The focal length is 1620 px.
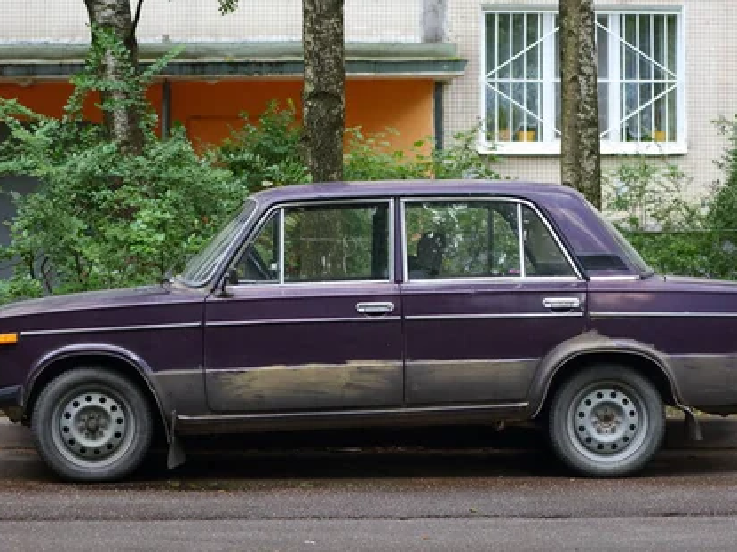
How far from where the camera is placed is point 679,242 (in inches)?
540

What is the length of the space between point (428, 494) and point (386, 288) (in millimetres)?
1191

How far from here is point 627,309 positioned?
917 centimetres

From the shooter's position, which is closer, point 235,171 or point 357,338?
point 357,338

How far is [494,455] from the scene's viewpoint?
10.3 m

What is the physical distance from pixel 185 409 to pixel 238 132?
8909 mm

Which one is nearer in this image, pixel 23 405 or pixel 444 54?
pixel 23 405

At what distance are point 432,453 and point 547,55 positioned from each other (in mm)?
9938

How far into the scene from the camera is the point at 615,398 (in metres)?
9.30

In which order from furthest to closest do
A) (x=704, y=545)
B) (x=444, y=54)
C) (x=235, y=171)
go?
(x=444, y=54) → (x=235, y=171) → (x=704, y=545)

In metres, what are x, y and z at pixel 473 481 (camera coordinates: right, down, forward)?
(0.60, 1.18, 9.27)

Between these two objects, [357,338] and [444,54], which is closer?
[357,338]

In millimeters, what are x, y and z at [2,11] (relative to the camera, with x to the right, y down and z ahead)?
(-4351, -3148, 19285)

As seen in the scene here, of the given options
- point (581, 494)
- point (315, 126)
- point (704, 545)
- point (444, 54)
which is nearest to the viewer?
point (704, 545)

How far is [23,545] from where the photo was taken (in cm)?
739

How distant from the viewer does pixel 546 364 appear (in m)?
9.12

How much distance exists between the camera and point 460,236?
30.6 feet

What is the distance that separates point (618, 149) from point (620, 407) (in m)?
10.4

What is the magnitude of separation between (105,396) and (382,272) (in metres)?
1.72

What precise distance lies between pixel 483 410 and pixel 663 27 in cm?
1154

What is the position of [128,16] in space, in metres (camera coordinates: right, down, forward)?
(-2.03, -2.20, 13.72)

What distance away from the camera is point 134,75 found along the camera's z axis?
13280mm

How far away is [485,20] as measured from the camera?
19.3m
